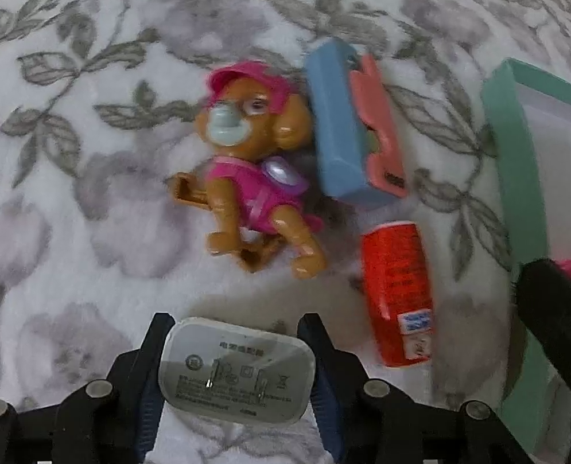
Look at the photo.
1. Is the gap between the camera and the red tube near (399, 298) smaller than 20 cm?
yes
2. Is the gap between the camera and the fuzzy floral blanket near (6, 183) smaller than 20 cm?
yes
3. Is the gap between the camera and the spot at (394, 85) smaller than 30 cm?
yes
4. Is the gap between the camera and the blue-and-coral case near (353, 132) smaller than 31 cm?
yes
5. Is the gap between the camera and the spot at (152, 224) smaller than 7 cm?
no
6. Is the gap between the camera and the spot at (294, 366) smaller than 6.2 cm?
no
